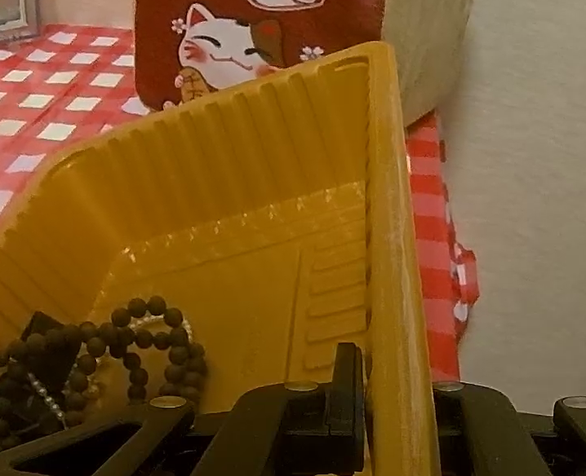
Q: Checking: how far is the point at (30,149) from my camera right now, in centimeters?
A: 44.1 centimeters.
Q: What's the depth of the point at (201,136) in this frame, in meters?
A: 0.271 meters.
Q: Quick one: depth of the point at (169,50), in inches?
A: 18.0 inches.
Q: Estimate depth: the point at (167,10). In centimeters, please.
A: 44.3 centimeters.
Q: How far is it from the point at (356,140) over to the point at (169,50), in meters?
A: 0.254 meters.
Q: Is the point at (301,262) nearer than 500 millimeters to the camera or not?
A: Yes.
